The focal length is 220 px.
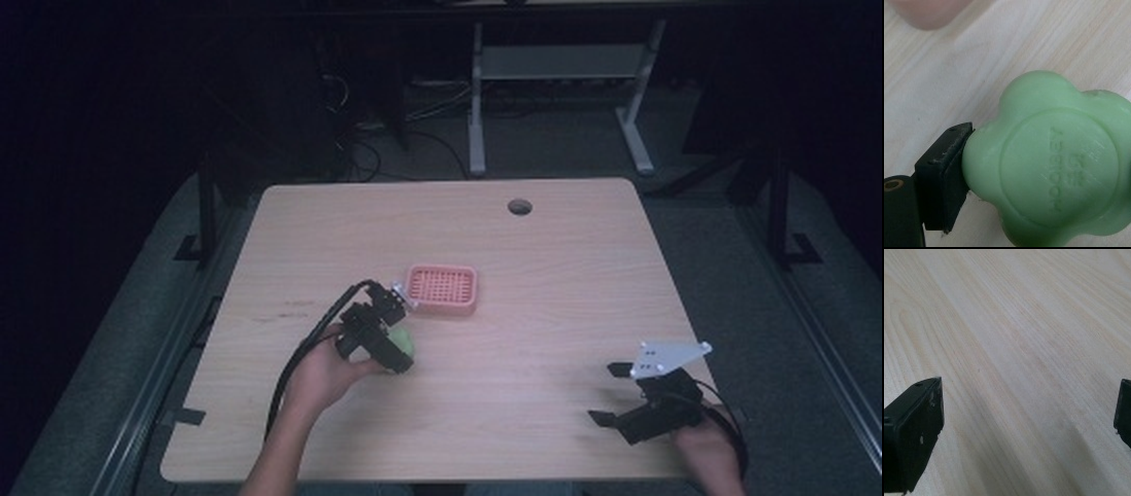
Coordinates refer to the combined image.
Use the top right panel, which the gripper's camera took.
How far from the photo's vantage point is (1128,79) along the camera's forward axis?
5.35 inches

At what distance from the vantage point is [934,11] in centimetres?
13.1

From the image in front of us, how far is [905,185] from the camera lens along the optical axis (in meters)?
0.066

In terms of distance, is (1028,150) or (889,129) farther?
(889,129)

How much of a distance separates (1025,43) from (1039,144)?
0.305 feet

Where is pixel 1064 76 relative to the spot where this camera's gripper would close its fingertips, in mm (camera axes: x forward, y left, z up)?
(27, -17, 37)

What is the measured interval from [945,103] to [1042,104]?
93 mm

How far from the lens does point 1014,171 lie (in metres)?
0.070

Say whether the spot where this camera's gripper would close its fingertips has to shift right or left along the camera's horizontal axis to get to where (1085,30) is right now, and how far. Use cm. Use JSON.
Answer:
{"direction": "right", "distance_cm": 3.0}

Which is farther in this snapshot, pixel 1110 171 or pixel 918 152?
pixel 918 152

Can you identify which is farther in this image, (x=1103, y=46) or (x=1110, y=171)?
(x=1103, y=46)

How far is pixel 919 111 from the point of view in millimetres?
146

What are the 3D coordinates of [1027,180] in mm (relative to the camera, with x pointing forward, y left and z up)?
(70, -6, -18)

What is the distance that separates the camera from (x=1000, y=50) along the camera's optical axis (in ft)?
0.465

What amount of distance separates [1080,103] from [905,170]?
0.124 metres

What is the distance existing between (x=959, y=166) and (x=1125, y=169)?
5.5cm

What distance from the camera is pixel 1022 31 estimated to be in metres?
0.141

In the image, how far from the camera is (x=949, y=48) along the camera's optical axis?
0.473 feet

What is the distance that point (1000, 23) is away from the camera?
0.142 metres

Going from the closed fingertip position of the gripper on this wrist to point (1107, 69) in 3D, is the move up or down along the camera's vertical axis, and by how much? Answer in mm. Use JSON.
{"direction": "up", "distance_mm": 42}

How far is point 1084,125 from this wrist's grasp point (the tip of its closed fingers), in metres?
0.047

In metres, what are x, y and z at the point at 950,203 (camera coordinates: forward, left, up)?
(0.071, 0.018, -0.025)

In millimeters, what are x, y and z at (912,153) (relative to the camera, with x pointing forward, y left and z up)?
(146, 60, -19)
